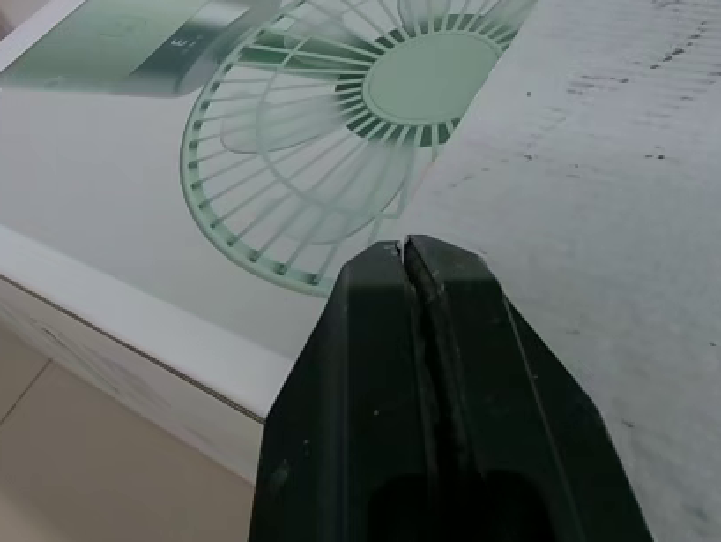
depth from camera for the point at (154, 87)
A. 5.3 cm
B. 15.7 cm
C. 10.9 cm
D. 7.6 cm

B

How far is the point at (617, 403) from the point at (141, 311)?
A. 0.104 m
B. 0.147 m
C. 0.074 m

C

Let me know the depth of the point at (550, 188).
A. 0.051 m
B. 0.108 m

B

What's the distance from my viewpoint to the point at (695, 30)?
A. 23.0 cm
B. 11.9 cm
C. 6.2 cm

B

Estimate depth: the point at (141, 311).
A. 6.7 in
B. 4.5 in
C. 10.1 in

B

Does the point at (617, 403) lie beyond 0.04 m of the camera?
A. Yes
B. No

A

